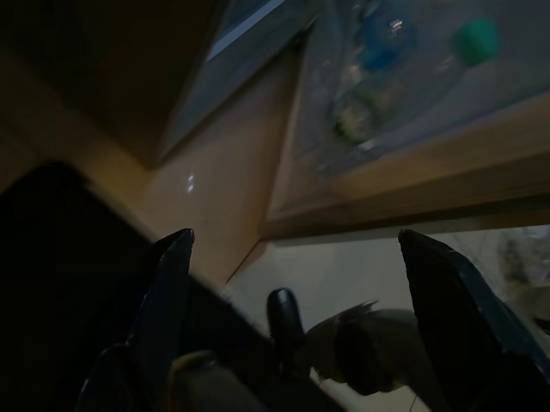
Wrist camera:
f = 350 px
**Question:** Estimate depth: the point at (284, 142). Answer in inches.
**Answer:** 31.7

**Question:** How do the point at (323, 330) and the point at (140, 330) compare, which is closer to the camera?
**Answer:** point at (140, 330)

**Question:** Compared with the point at (473, 296), is the point at (278, 240) closer to the camera? Yes or no?
**Answer:** no

**Question:** what's the real distance the point at (269, 256) to the point at (284, 142)
Answer in inches.
**Answer:** 10.5

**Question:** Give me the depth of the point at (269, 256). Answer in inches.
**Answer:** 29.6

**Question:** Has the point at (280, 172) got more than 70 in of space between it and the camera? Yes or no?
**Answer:** no

